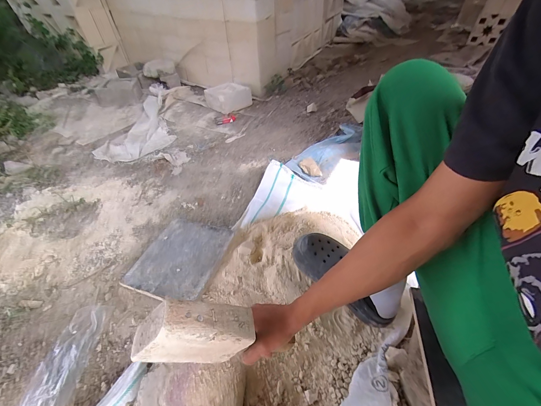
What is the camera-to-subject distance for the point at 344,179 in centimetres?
92.5

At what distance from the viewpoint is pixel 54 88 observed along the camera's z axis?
1421mm

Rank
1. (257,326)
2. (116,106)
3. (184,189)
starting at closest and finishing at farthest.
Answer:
(257,326) < (184,189) < (116,106)

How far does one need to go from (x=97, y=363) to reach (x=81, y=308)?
15.2cm

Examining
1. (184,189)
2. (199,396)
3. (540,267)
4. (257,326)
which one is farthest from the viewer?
(184,189)

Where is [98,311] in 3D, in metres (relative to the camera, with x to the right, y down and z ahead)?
(-0.428, 0.268, 0.606)

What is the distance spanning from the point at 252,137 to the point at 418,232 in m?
0.95

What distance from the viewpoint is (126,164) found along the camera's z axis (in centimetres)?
100.2

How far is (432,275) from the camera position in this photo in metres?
0.37

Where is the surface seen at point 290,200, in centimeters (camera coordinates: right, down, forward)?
(6.9, -1.1, 84.7)

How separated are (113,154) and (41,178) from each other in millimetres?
275

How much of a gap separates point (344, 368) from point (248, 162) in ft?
2.53

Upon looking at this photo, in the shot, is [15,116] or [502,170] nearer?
[502,170]

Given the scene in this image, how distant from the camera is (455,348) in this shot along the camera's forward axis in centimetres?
33.4

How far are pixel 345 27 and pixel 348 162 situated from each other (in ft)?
6.36

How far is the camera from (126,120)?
1296 millimetres

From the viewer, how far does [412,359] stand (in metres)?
0.45

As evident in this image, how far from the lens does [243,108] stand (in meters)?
1.40

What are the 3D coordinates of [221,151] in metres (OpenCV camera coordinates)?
(-0.223, -0.235, 1.090)

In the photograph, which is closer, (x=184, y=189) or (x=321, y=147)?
(x=184, y=189)

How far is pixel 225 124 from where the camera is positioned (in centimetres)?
125.6

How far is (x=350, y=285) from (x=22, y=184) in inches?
48.45

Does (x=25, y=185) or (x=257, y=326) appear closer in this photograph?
(x=257, y=326)
